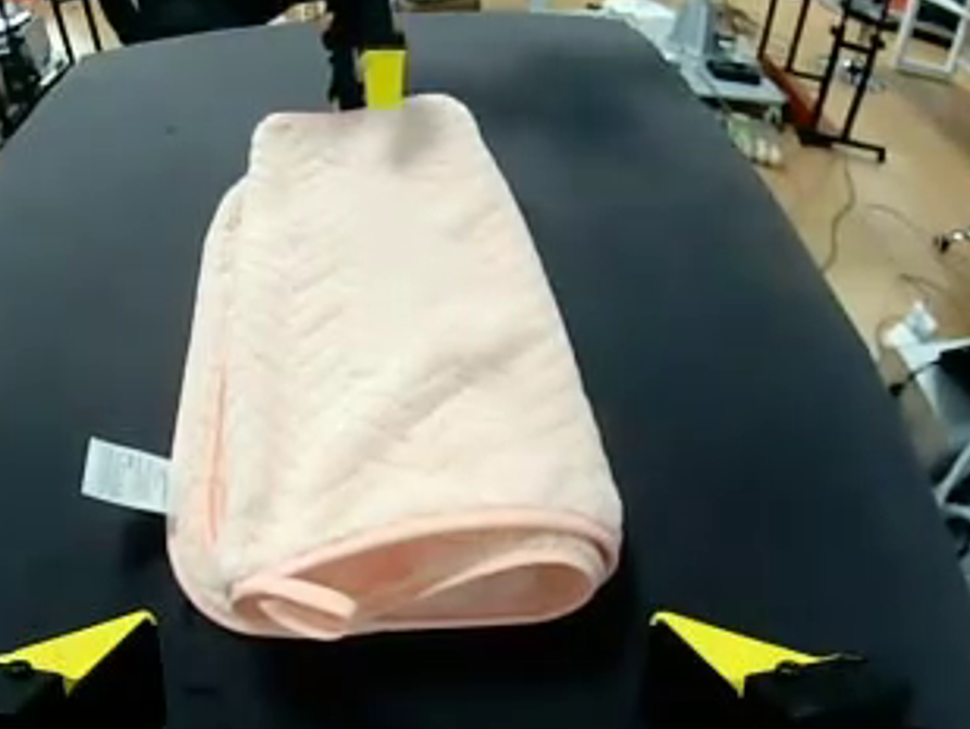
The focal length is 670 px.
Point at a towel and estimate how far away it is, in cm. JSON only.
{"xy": [381, 381], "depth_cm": 28.1}
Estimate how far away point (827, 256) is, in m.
1.50
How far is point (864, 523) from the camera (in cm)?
27.0
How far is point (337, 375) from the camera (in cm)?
28.5
